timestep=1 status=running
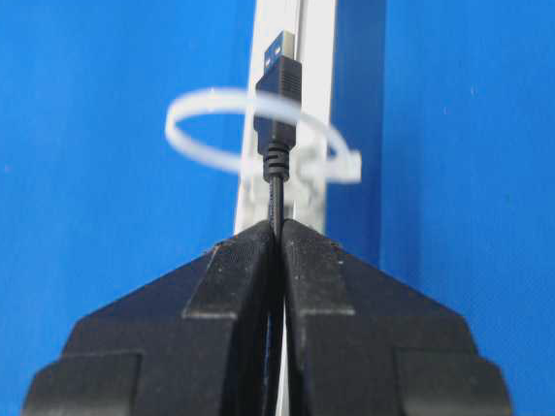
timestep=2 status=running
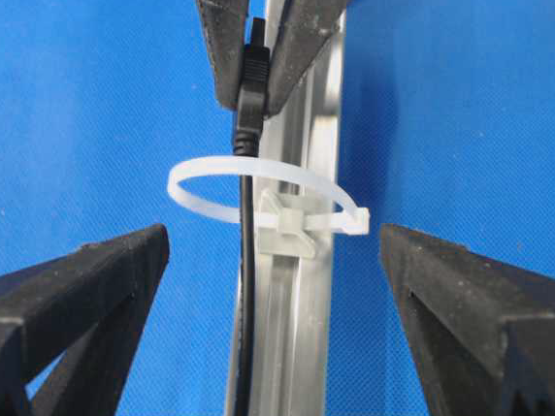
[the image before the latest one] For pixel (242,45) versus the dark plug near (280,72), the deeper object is pixel (242,45).
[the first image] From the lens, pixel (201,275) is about 10.5 centimeters away.
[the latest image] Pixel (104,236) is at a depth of 22.8 centimeters.
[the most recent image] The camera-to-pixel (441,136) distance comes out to 24.4 centimeters.
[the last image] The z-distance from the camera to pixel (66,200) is 23.2 centimeters.
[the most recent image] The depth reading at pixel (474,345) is 9.6 centimeters.
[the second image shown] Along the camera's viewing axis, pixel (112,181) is 23.5 centimeters out.
